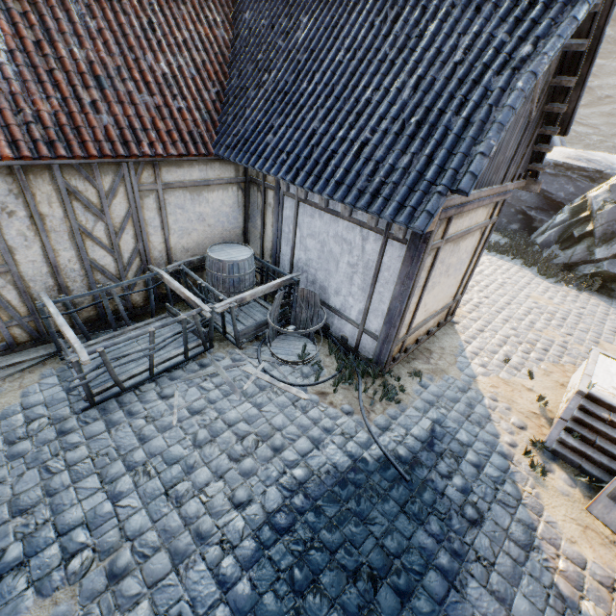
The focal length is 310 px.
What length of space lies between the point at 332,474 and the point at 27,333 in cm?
530

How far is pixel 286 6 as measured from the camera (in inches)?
231

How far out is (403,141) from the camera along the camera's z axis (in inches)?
144

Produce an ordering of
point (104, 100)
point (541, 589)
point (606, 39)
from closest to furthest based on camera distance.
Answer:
point (541, 589) → point (104, 100) → point (606, 39)

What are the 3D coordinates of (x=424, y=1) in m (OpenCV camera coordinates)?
(1.55, -4.06, 4.08)

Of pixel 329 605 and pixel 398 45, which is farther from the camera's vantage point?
pixel 398 45

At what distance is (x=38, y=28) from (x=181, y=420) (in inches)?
234

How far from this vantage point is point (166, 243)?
5906 millimetres

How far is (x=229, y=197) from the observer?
6.42m

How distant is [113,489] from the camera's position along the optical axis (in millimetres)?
3580

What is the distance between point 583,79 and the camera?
4.50 metres

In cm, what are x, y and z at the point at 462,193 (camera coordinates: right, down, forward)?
(159, -118, 318)

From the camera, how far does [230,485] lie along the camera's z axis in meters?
3.76

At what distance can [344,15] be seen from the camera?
4922 millimetres

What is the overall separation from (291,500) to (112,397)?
9.72 feet

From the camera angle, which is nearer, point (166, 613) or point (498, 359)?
point (166, 613)

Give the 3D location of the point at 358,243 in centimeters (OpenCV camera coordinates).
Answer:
(83, -107, 506)

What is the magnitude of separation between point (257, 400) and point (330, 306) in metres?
2.25

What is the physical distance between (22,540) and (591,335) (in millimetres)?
10896

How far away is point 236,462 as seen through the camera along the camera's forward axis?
3998 millimetres

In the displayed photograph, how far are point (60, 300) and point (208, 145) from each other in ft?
11.6

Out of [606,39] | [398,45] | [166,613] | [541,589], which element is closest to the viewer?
[166,613]

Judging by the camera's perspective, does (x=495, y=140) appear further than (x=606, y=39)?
No
